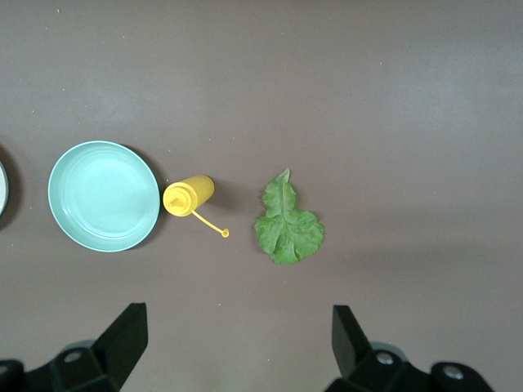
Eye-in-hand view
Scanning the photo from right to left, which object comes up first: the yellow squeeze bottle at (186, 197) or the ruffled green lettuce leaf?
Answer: The ruffled green lettuce leaf.
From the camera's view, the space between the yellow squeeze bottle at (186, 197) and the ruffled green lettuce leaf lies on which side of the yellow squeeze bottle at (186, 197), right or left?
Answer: Right.
